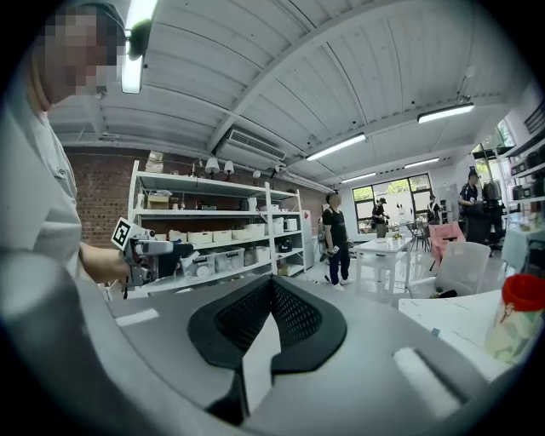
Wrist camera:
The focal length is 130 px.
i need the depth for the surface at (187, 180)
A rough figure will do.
146 cm

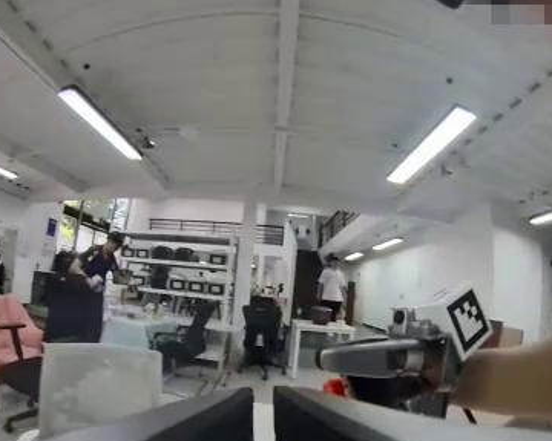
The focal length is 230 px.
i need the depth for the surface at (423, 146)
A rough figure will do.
188 cm

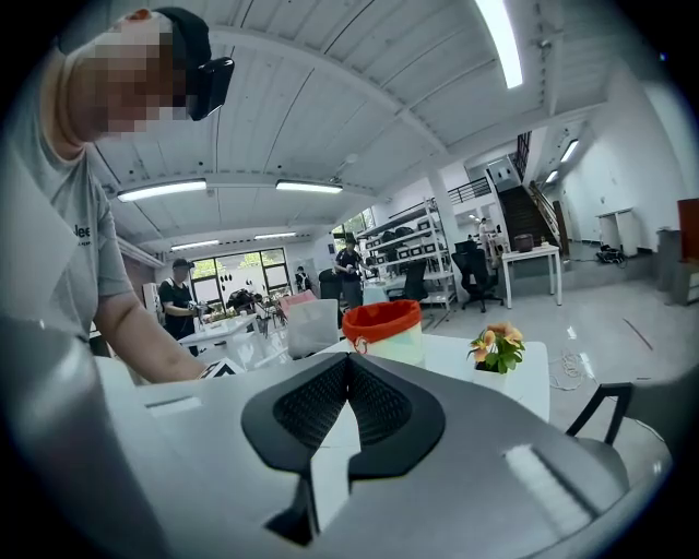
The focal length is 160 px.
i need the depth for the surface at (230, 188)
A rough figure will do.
233 cm

